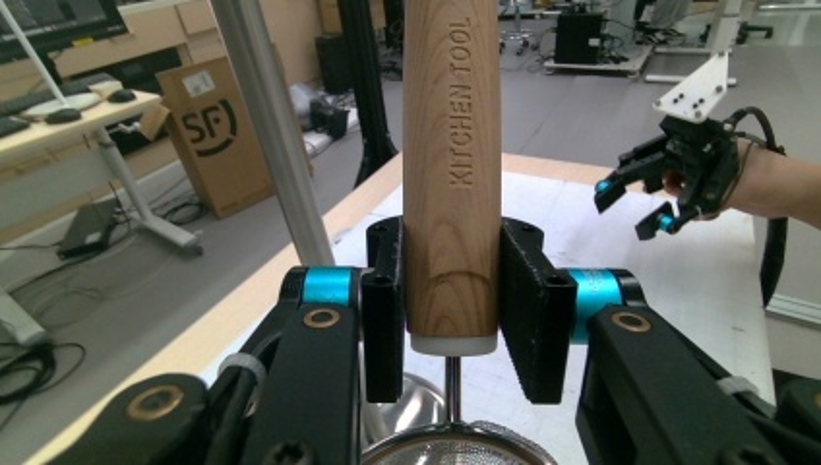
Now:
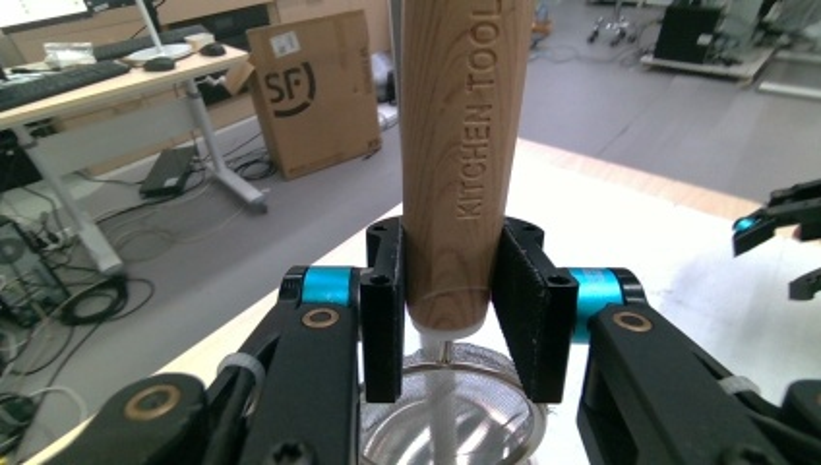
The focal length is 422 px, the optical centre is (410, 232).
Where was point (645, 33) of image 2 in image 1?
[544, 41]
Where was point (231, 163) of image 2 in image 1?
[158, 210]
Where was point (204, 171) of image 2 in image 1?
[129, 222]
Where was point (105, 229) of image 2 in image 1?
[21, 298]
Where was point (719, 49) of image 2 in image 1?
[608, 49]
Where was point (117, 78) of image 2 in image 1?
[15, 135]
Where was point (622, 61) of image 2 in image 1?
[528, 67]
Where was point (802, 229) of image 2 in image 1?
[646, 183]
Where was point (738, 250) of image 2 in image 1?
[601, 208]
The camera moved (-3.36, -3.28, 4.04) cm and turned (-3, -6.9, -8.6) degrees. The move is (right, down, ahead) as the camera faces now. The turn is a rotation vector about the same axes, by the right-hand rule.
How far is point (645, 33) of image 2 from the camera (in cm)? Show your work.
Match in image 1: (544, 41)
Lens distortion: small
Corrected for the turn = (544, 41) rotated by (3, 6.9, 8.6) degrees = (638, 31)
Parallax in x = 638 - 645 = -7 px, too small to triangulate
Depth ≈ 346.0 cm
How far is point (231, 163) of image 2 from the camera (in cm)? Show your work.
Match in image 1: (158, 210)
Lens distortion: small
Corrected for the turn = (158, 210) rotated by (3, 6.9, 8.6) degrees = (228, 158)
Parallax in y = 158 - 163 = -5 px, too small to triangulate
Depth ≈ 209.3 cm
